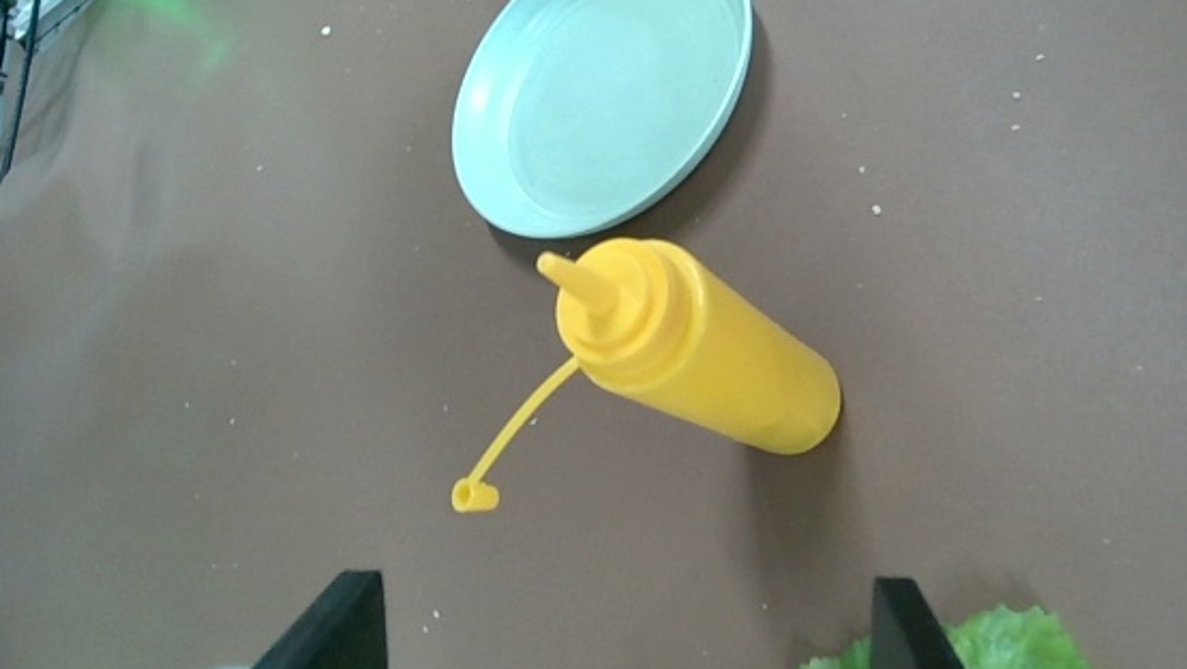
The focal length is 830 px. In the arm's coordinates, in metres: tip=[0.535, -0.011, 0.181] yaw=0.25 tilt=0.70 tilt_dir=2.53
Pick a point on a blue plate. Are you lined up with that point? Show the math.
Blue plate: pixel (603, 84)
Going straight down, the gripper lands at: (894, 609)
Error right in the picture ~ -0.139 m
Error up in the picture ~ 0.289 m
Picture right, in the arm's axes = (cos(yaw), sin(yaw)) = (cos(0.25), sin(0.25)) = (0.969, 0.247)
Picture up, in the arm's axes = (-sin(yaw), cos(yaw)) = (-0.247, 0.969)
Move = error right * picture right + error up * picture up = -0.139 * (0.969, 0.247) + 0.289 * (-0.247, 0.969) = (-0.206, 0.246) m
New position = tip + move = (0.535, -0.011) + (-0.206, 0.246) = (0.329, 0.235) m
Length of the move = sqrt((-0.206)**2 + 0.246**2) = 0.321 m
Lined up (within 0.02 m)? 0.321 >= 0.02, so no
